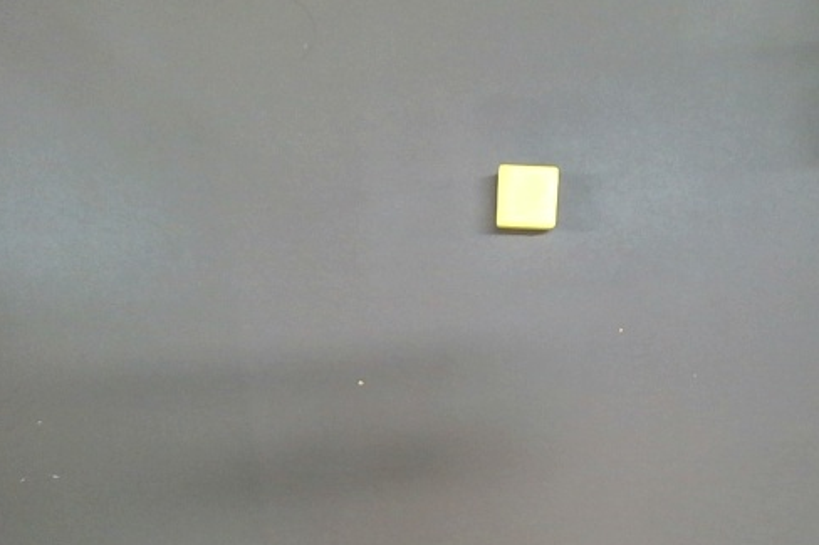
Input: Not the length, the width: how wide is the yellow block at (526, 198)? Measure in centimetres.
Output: 5.1
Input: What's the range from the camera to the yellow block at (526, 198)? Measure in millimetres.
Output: 534
